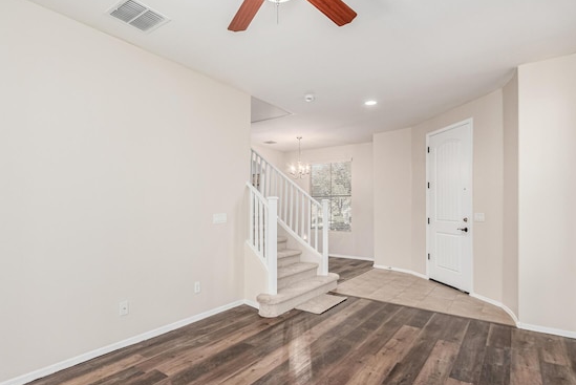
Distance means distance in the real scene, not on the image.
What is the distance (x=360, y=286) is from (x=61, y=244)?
13.1 ft

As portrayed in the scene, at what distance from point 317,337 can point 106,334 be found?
193cm

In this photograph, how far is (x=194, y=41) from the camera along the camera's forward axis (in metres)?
2.83

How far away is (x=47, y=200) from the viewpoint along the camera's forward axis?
2.30 meters

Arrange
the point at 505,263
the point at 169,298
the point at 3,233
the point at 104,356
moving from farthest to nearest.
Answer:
the point at 505,263 > the point at 169,298 > the point at 104,356 > the point at 3,233

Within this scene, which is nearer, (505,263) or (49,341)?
(49,341)

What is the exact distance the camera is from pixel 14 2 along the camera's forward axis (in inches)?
86.4

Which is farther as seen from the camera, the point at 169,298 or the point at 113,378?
the point at 169,298

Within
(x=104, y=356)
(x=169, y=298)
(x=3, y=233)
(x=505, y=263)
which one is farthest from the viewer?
(x=505, y=263)

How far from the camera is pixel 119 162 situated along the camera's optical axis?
2762 mm

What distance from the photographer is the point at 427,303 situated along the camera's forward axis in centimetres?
407

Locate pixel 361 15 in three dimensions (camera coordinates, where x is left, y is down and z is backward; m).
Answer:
(-0.57, -1.38, -2.48)

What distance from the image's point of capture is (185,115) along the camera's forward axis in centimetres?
335

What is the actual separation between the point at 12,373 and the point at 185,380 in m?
1.20

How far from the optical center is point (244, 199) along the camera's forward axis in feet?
13.3

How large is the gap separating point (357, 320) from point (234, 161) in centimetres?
240

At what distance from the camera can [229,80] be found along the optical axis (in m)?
3.71

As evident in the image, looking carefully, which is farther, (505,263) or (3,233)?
(505,263)

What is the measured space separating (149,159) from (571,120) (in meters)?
4.13

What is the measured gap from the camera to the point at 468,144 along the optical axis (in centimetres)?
454

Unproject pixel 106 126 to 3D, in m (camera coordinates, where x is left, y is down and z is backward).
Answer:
(1.60, -0.58, -2.68)

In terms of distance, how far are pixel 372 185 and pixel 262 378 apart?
5480 millimetres

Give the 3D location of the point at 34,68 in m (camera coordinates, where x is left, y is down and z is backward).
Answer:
(1.91, -0.93, -2.28)
